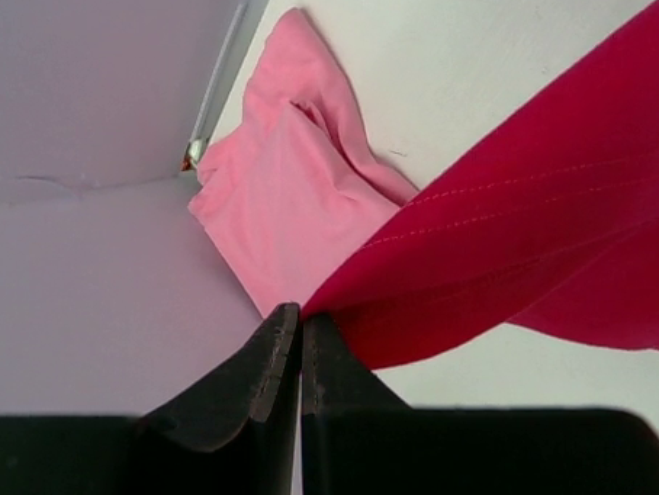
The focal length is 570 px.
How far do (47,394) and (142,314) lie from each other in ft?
0.373

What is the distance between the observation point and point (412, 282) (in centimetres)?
14.0

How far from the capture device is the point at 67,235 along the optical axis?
540 mm

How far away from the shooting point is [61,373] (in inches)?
17.52

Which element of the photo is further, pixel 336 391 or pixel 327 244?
pixel 327 244

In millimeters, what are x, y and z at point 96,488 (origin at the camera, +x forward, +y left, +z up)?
(31, 13, -13)

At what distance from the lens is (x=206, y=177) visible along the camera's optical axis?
0.622 metres

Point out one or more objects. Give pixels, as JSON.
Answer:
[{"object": "crimson shirt", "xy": [563, 243]}]

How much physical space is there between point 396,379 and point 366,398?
465 millimetres

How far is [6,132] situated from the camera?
18.38 inches

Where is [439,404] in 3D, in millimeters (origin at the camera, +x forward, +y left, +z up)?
(514, -99, -142)

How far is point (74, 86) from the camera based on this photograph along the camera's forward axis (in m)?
0.481

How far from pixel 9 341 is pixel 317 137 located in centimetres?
29.4

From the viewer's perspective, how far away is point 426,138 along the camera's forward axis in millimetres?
452

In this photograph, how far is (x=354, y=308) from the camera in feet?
0.455

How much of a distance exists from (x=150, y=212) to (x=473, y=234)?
529 millimetres

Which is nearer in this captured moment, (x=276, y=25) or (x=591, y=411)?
(x=591, y=411)

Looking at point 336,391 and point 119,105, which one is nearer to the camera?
point 336,391
